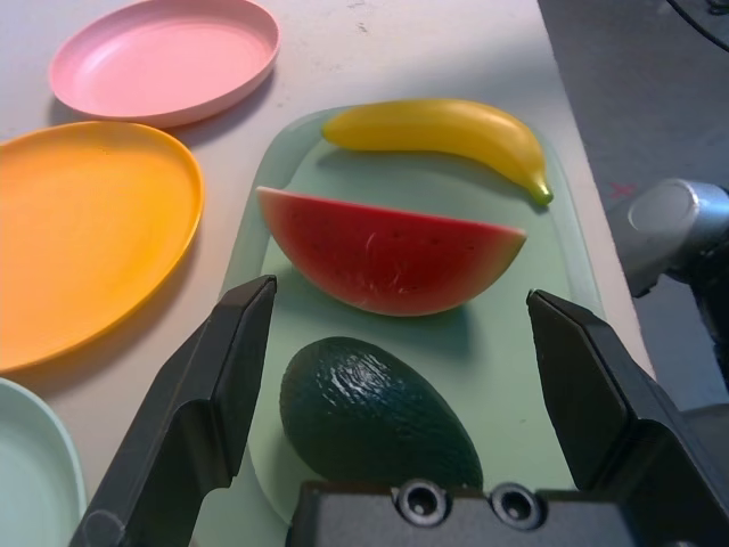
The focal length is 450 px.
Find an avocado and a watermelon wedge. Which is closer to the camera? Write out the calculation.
Avocado: at (366, 421), depth ≈ 15.5 cm
Watermelon wedge: at (385, 261), depth ≈ 20.3 cm
Compare the depths: 15.5 < 20.3
Closer: avocado
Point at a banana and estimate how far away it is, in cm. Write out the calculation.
Pixel: (472, 130)
Edges: (352, 108), (543, 163)
Size in pixels = √((543 − 352)² + (163 − 108)²) = 199 px
Real size ≈ 13.3 cm
Distance = focal length × real size / size in pixels = 450 × 13.3 / 199 = 30.1 cm
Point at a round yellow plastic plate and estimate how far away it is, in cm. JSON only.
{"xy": [103, 196], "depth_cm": 31.0}
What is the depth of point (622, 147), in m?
1.290
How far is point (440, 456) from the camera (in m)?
0.157
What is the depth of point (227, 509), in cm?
18.6
